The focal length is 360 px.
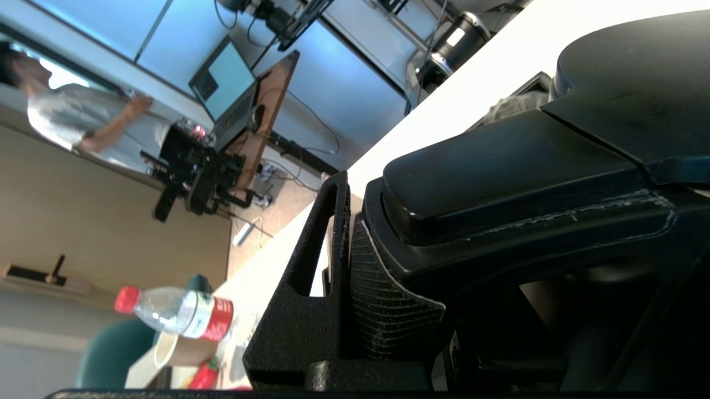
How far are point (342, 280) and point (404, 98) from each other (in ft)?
6.254

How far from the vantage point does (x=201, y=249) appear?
2751 mm

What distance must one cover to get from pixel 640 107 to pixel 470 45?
3.906 feet

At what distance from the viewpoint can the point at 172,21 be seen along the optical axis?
1.357 m

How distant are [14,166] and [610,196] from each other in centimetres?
291.4

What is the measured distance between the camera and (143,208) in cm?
258.5

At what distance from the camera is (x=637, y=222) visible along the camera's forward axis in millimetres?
62

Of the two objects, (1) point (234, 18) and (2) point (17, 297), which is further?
(2) point (17, 297)

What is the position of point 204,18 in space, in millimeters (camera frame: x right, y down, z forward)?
(-578, -713, 1354)

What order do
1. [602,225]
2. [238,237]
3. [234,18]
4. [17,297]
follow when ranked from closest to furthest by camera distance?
[602,225]
[234,18]
[17,297]
[238,237]

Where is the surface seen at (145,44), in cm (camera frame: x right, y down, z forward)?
(-84.6, -64.7, 142.3)

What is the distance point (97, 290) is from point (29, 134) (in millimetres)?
1132

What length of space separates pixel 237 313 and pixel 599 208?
55.9 centimetres

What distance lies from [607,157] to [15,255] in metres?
2.588

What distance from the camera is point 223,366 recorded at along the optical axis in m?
0.612

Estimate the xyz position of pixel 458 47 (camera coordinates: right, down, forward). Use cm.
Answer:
(31.7, -49.4, 112.2)

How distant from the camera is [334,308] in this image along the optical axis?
0.262ft

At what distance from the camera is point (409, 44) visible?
5.480 ft

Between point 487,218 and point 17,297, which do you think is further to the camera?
point 17,297

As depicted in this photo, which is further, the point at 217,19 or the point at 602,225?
the point at 217,19

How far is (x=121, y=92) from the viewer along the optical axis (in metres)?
1.663

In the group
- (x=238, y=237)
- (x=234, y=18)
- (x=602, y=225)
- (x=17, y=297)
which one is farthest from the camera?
(x=238, y=237)

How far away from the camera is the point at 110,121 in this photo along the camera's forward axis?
1550mm
